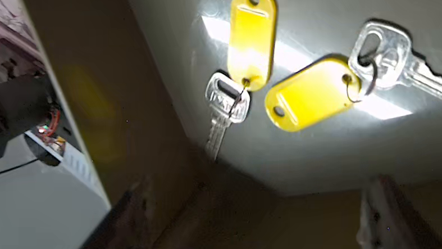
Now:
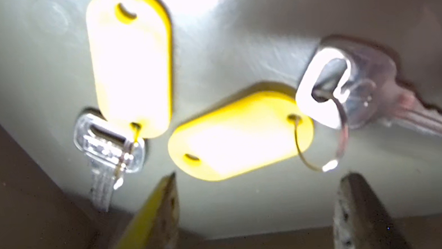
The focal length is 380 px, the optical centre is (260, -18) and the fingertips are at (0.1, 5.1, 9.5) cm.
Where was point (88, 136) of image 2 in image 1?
[215, 92]
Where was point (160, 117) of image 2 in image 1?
[262, 75]
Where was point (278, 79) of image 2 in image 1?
[338, 51]
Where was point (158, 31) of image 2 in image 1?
[269, 15]
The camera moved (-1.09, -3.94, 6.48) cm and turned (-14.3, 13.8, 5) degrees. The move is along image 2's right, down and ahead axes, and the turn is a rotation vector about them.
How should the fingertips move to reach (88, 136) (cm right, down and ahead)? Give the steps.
Same point in image 1: (215, 92)
Lens distortion: small
Corrected for the turn = (215, 92) rotated by (14.3, -13.8, -5) degrees = (127, 5)
Disparity in y = 5 - 136 = -131 px
Pixels from centre = 5 - (-18) = 23 px
Depth = (focal length * move down - pixels from centre * move ahead) / disparity = (380 * (-3.94) - 23 * 6.48) / (-131) = (-1497.2 - 149.04) / (-131) = -1646.24 / (-131) = 12.6 cm
Right of the camera: about -5.7 cm
Down from the camera: about 4.8 cm
From the fingertips = (right, down, depth) - fingertips = (-5.7, 4.8, 12.6) - (0.1, 5.1, 9.5) = (-5.8, -0.3, 3.1) cm
Is that point where the fingertips would close? no
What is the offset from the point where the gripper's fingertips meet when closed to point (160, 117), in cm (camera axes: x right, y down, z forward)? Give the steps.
Same point in image 1: (262, 75)
Lens distortion: small
Corrected for the turn = (262, 75) rotated by (14.3, -13.8, -5) degrees = (174, -17)
Disparity in y = -17 - 117 = -134 px
Pixels from centre = -17 - (-18) = 1 px
Depth = (focal length * move down - pixels from centre * move ahead) / disparity = (380 * (-3.94) - 1 * 6.48) / (-134) = (-1497.2 - 6.48) / (-134) = -1503.68 / (-134) = 11.2 cm
Right of the camera: about -3.0 cm
Down from the camera: about 3.7 cm
From the fingertips = (right, down, depth) - fingertips = (-3.0, 3.7, 11.2) - (0.1, 5.1, 9.5) = (-3.1, -1.4, 1.7) cm
Is that point where the fingertips would close? no
